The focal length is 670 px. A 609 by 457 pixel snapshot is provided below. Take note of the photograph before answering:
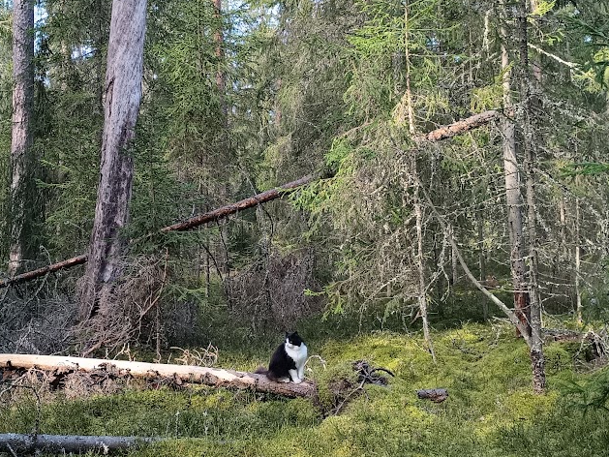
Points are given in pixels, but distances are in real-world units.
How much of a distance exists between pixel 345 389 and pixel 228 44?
28.4 feet

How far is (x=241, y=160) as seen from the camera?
538 inches

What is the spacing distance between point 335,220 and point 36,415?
185 inches

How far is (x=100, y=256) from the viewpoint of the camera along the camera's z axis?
9324mm

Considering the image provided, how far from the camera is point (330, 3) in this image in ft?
42.0

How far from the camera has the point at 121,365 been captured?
798cm

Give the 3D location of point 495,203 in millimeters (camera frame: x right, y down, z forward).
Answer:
(2139, -316, 8006)

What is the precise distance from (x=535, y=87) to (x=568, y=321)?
17.7ft

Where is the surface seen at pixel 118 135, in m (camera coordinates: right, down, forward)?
(-2.66, -1.33, 9.23)

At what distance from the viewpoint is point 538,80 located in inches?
306

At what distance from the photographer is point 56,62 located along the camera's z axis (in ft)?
41.5

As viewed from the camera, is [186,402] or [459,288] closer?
[186,402]

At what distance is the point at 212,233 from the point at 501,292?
679cm

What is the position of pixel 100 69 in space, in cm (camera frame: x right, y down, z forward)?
(-401, -312, 1247)

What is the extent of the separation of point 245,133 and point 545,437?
41.3 feet

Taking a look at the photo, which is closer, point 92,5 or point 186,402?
point 186,402

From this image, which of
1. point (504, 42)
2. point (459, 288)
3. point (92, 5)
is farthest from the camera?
point (459, 288)

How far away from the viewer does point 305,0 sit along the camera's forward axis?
13098 mm

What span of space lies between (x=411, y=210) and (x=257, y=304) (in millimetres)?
3876

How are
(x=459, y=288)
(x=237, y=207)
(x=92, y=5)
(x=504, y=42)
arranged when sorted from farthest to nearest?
(x=459, y=288) > (x=92, y=5) > (x=237, y=207) > (x=504, y=42)

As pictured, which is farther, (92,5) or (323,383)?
(92,5)

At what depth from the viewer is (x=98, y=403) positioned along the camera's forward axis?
718cm

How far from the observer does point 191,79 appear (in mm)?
12158
